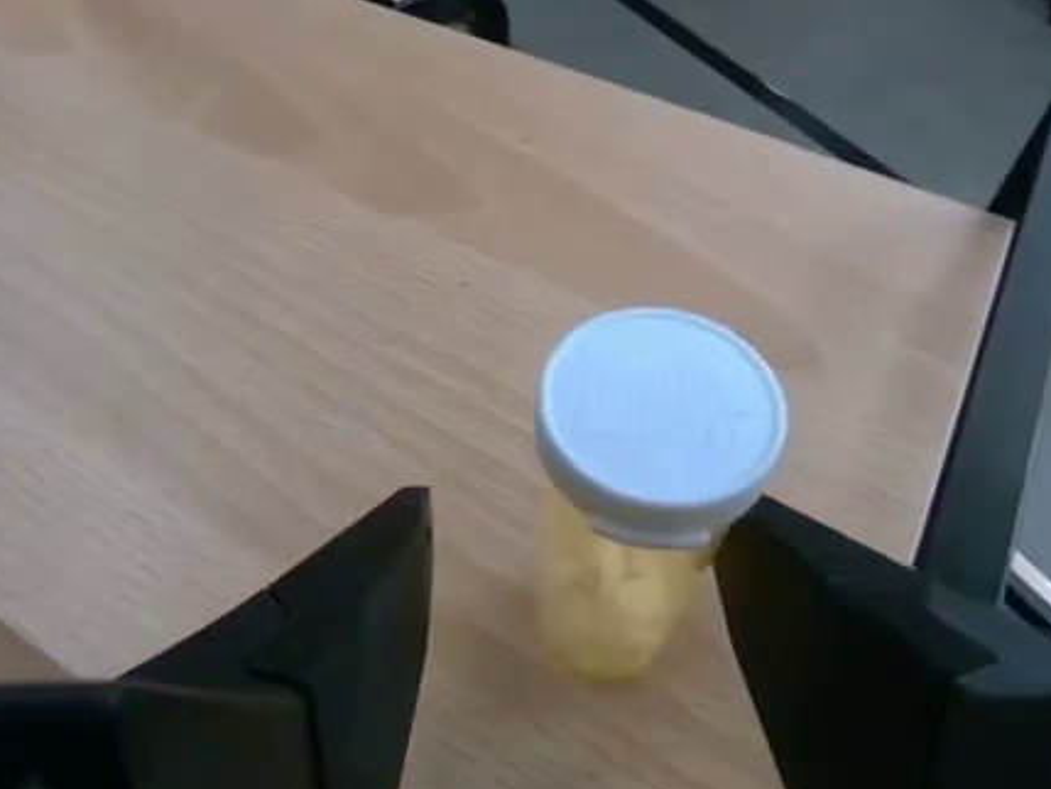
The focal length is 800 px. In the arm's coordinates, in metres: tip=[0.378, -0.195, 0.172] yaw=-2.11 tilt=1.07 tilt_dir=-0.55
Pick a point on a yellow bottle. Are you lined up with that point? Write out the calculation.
Yellow bottle: at (660, 393)
Going straight down, the gripper lands at: (587, 513)
Error right in the picture ≈ 0.005 m
Error up in the picture ≈ -0.001 m
Picture right, in the arm's axes = (cos(yaw), sin(yaw)) = (cos(-2.11), sin(-2.11)) = (-0.513, -0.858)
Picture up, in the arm's axes = (-sin(yaw), cos(yaw)) = (0.858, -0.513)
Move = error right × picture right + error up × picture up = 0.005 × (-0.513, -0.858) + (-0.001) × (0.858, -0.513) = (-0.003, -0.004) m
New position = tip + move = (0.378, -0.195) + (-0.003, -0.004) = (0.375, -0.199) m
Length of the move = √((-0.003)² + (-0.004)²) = 0.005 m
Lined up (within 0.02 m)? 0.005 < 0.02, so yes
